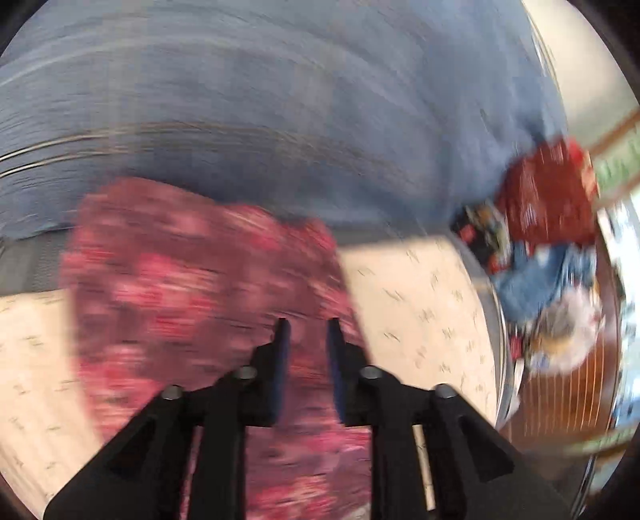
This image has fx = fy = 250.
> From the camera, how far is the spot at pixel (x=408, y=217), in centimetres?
33.0
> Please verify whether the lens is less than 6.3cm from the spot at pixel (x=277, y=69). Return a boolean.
false
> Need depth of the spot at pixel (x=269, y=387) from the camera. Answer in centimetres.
7.2
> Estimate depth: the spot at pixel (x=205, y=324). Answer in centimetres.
12.5
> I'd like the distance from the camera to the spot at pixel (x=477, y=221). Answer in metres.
0.400
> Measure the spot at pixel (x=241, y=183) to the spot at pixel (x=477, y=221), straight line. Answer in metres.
0.436
